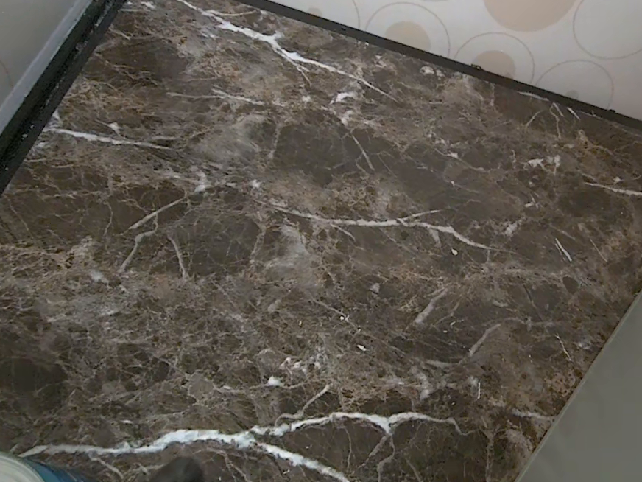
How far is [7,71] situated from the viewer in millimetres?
525

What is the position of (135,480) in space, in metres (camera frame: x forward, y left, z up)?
(0.373, 0.112, -0.143)

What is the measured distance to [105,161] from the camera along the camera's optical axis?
469 millimetres

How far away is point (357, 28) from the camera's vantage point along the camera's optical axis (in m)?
0.586

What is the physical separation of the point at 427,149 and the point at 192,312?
0.257 metres

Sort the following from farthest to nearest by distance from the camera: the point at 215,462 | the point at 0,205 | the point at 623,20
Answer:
the point at 623,20 > the point at 0,205 > the point at 215,462

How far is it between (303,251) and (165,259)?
0.104m

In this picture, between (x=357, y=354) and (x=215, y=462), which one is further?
(x=357, y=354)

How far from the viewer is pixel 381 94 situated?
1.716 feet

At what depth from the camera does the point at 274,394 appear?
15.61 inches

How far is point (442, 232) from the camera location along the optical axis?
18.19 inches

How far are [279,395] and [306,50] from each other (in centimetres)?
33.0

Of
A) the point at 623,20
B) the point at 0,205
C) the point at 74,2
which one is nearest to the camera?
the point at 0,205

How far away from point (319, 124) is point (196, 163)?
0.381ft

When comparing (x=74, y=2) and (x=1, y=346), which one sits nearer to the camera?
(x=1, y=346)

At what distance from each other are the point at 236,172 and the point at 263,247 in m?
0.073

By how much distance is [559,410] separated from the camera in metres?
0.397

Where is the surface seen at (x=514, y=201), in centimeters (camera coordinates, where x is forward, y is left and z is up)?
(48.2, -20.0, 3.7)

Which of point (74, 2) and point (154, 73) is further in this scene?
point (74, 2)

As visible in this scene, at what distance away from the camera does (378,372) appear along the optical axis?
1.332ft

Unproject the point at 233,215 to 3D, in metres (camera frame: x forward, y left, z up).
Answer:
(0.454, 0.068, 0.021)

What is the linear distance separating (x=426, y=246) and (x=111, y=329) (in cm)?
25.1

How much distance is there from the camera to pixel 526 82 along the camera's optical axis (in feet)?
1.908
